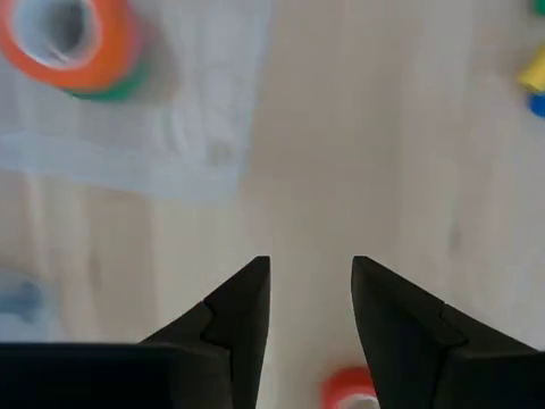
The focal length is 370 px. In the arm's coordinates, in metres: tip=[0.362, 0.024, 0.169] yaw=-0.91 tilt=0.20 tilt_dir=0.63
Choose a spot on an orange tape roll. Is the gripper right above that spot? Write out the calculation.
Orange tape roll: at (69, 41)
Going straight down, the gripper lands at: (288, 200)
Offset right in the picture ≈ -0.124 m
Offset up in the picture ≈ 0.099 m
Picture right, in the arm's axes = (cos(yaw), sin(yaw)) = (cos(-0.91), sin(-0.91)) = (0.614, -0.790)
Picture up, in the arm's axes = (-sin(yaw), cos(yaw)) = (0.790, 0.614)
Move = offset right × picture right + offset up × picture up = -0.124 × (0.614, -0.790) + 0.099 × (0.790, 0.614) = (0.002, 0.159) m
Target = tip + move = (0.362, 0.024) + (0.002, 0.159) = (0.364, 0.183) m
Distance to move = √(0.002² + 0.159²) = 0.159 m
Lined up (within 0.02 m)? 0.159 ≥ 0.02, so no
